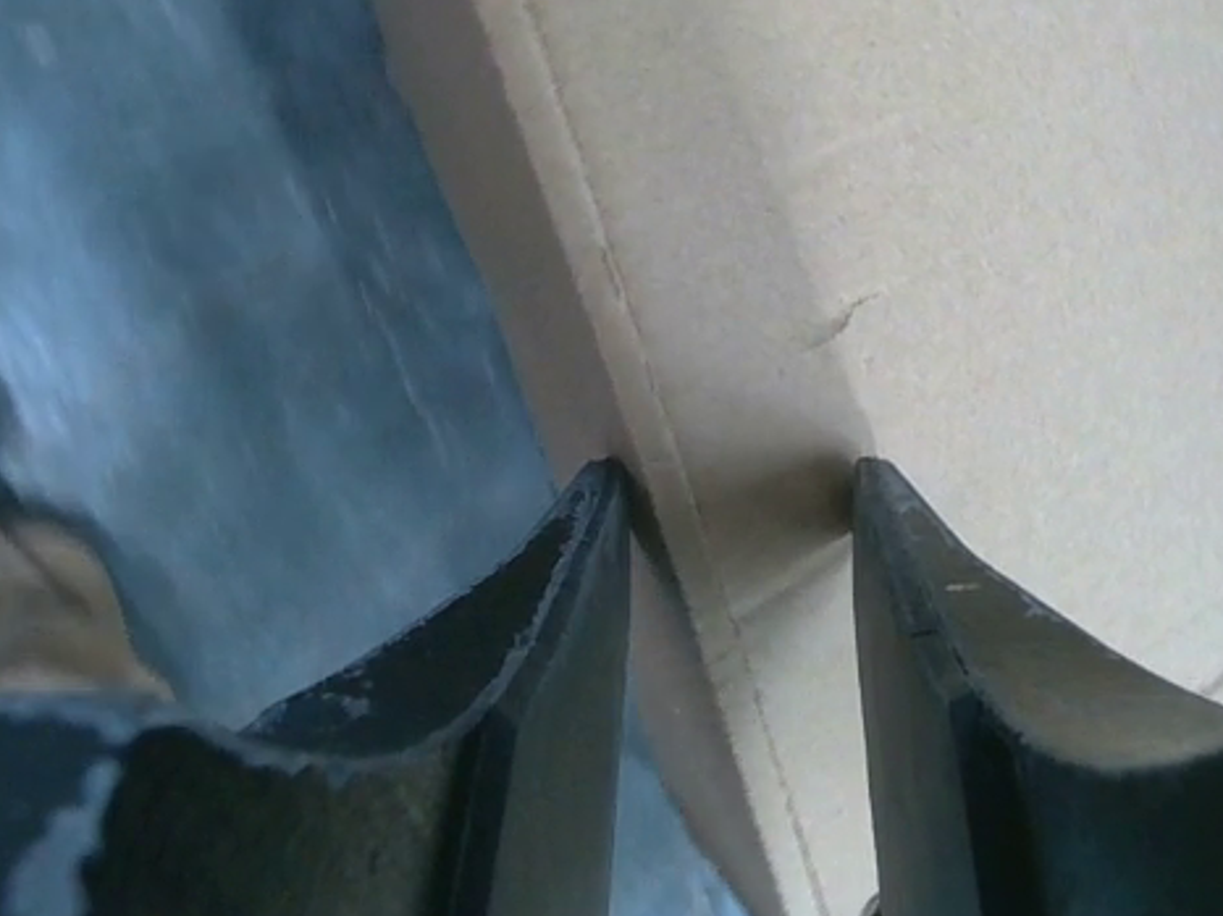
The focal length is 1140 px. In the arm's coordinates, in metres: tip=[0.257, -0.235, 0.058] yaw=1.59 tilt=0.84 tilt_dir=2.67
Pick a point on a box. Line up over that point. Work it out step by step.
Box: pixel (1205, 106)
Where the gripper would land: (746, 486)
Gap right in the picture ≈ 0.068 m
Gap up in the picture ≈ 0.050 m
Picture right, in the arm's axes = (cos(yaw), sin(yaw)) = (cos(1.59), sin(1.59)) = (-0.019, 1.000)
Picture up, in the arm's axes = (-sin(yaw), cos(yaw)) = (-1.000, -0.019)
Move = gap right × picture right + gap up × picture up = 0.068 × (-0.019, 1.000) + 0.050 × (-1.000, -0.019) = (-0.051, 0.067) m
Goal = tip + move = (0.257, -0.235) + (-0.051, 0.067) = (0.206, -0.168) m
Distance to move = √((-0.051)² + 0.067²) = 0.084 m
Lined up to begin with (within 0.02 m)? 0.084 ≥ 0.02, so no
